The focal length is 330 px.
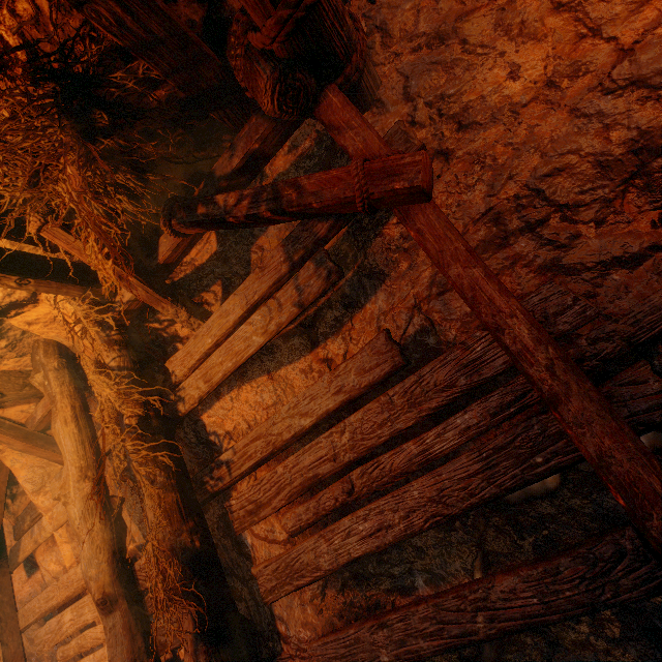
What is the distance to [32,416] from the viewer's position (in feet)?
12.1

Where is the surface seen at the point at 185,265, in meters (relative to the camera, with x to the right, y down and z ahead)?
(-1.46, -0.66, 3.31)

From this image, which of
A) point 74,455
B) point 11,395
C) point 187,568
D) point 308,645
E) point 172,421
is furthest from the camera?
point 11,395

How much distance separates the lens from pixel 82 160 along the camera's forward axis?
6.95 ft

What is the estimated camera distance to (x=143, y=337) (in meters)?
3.19

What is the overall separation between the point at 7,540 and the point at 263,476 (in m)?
5.42

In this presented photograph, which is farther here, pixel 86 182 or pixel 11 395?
pixel 11 395

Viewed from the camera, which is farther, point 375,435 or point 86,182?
point 86,182

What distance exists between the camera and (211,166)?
2.96m

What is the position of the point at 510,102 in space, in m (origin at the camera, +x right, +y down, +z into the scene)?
(1.08, -1.37, 1.99)

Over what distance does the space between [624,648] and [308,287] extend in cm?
260

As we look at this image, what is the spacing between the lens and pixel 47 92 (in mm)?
1965

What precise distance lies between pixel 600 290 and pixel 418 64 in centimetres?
189

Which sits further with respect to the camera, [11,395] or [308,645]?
[11,395]

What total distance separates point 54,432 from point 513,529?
4005mm

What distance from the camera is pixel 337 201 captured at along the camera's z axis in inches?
66.8

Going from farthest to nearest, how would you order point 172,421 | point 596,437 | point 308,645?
point 172,421
point 308,645
point 596,437

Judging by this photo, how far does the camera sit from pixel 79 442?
3201 millimetres

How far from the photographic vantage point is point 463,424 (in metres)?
1.74

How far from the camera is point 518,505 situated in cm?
195

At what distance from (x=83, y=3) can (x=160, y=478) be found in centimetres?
280

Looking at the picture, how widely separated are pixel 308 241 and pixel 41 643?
210 inches

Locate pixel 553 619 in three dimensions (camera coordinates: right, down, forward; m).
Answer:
(1.01, 1.30, 1.50)
